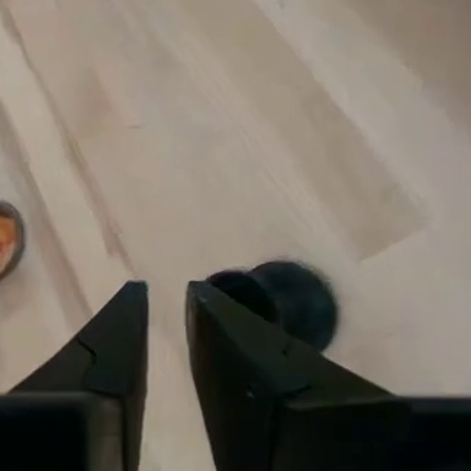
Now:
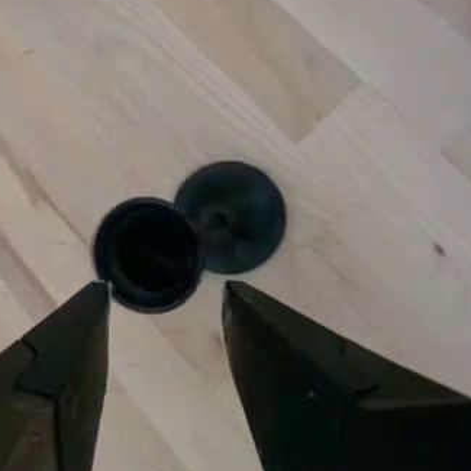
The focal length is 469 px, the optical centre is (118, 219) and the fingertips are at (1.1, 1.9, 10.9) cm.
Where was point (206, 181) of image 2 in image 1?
[272, 274]
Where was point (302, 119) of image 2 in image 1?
[366, 242]
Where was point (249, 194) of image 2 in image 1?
[309, 296]
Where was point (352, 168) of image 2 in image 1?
[406, 297]
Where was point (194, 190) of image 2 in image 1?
[261, 279]
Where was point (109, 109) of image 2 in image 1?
[198, 192]
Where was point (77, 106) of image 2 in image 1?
[170, 182]
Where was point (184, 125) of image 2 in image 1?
[263, 222]
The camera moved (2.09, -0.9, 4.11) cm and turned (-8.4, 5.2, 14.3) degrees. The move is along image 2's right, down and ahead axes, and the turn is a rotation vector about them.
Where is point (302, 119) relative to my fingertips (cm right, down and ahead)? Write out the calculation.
Match in image 1: (366, 242)
Lens distortion: small
Corrected for the turn = (366, 242) rotated by (8.4, -5.2, -14.3) degrees = (307, 119)
Disparity in x = 307 − 302 = 5 px, too small to triangulate
Depth ≈ 27.2 cm
Right of the camera = (x − centre x) × depth / focal length = (302 − 118) × 27.2 / 469 = 10.7 cm
Down from the camera = (y − centre y) × depth / focal length = (119 − 219) × 27.2 / 469 = -5.8 cm
Offset = (right, down, depth) − fingertips = (10.7, -5.8, 27.2) − (1.1, 1.9, 10.9) = (9.6, -7.7, 16.3) cm
Between the fingers? no
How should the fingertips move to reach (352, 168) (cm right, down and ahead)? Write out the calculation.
Match in image 1: (406, 297)
Lens distortion: small
Corrected for the turn = (406, 297) rotated by (8.4, -5.2, -14.3) degrees = (351, 162)
Disparity in y = 162 − 168 = -6 px, too small to triangulate
Depth ≈ 26.3 cm
Right of the camera = (x − centre x) × depth / focal length = (352 − 118) × 26.3 / 469 = 13.1 cm
Down from the camera = (y − centre y) × depth / focal length = (168 − 219) × 26.3 / 469 = -2.9 cm
Offset = (right, down, depth) − fingertips = (13.1, -2.9, 26.3) − (1.1, 1.9, 10.9) = (12.0, -4.8, 15.4) cm
Between the fingers? no
